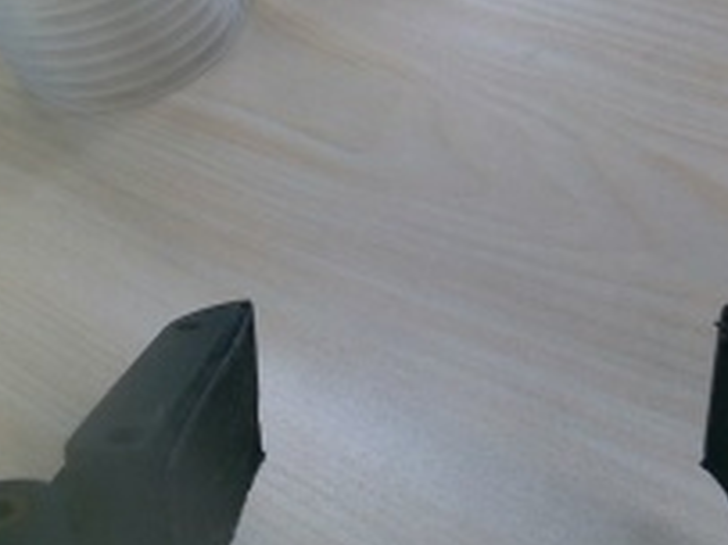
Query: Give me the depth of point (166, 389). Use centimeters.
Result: Approximately 7.8 cm
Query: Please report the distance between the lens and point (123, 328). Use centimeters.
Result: Approximately 17.1 cm
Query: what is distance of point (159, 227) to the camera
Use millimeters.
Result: Approximately 187 mm
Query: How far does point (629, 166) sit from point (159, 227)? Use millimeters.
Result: Approximately 109 mm
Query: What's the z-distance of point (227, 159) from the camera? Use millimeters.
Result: Approximately 196 mm
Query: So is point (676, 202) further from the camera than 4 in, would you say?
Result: Yes
